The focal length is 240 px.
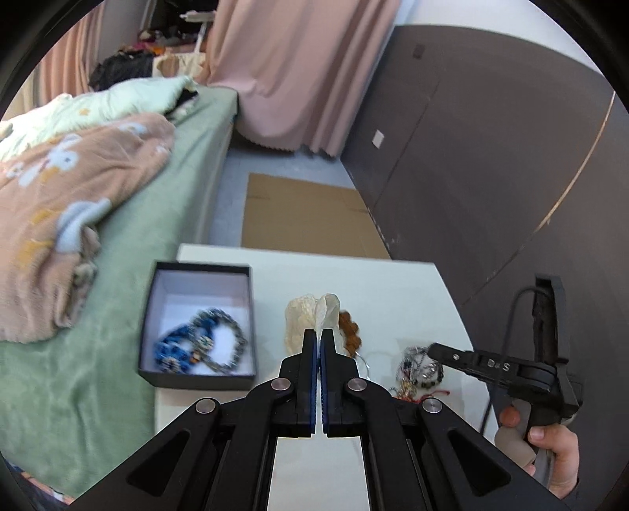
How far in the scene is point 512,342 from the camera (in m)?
0.49

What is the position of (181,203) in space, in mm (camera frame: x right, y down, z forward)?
(-231, -121, 358)

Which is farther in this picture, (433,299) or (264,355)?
(433,299)

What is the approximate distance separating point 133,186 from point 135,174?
0.03m

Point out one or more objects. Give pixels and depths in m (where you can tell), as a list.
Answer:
- grey chain bracelet [228, 342]
- dark brown wall [491, 157]: 0.551 m
- white tabletop [393, 291]: 0.349 m
- green sheet [118, 354]: 0.180 m
- blue beaded bracelet [173, 352]
- crumpled pink blanket [59, 216]

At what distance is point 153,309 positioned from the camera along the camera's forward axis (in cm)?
19.2

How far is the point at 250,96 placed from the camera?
1.06 meters

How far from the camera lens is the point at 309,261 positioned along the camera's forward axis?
1.117 ft

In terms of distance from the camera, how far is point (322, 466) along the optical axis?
178 millimetres

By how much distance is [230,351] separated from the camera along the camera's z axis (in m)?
0.23

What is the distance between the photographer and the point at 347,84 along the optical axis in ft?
3.75

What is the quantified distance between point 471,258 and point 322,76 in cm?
122.2

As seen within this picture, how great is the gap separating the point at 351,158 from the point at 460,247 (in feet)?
3.50

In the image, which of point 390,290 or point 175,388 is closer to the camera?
point 175,388

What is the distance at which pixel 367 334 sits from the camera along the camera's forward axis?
29.2cm

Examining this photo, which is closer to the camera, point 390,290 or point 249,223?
point 390,290

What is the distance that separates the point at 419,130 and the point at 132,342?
3.847 feet

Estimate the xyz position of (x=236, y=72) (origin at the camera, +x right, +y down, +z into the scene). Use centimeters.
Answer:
(-45.2, -114.0, 95.9)
